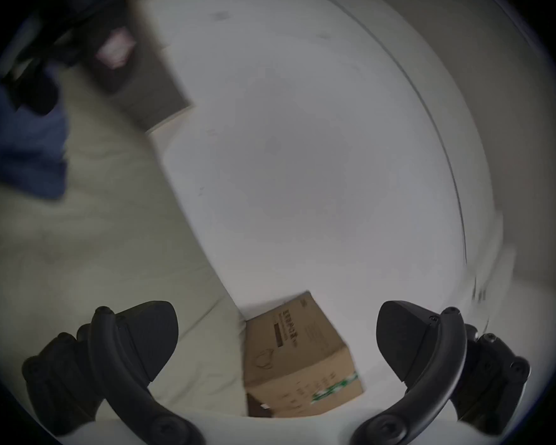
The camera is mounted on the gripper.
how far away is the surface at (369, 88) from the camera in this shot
1167 mm
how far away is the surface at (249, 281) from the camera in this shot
1121 mm
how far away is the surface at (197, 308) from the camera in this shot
651 mm
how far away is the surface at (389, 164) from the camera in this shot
1194 mm
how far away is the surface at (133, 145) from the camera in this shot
560 mm
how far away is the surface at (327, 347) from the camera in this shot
672 mm
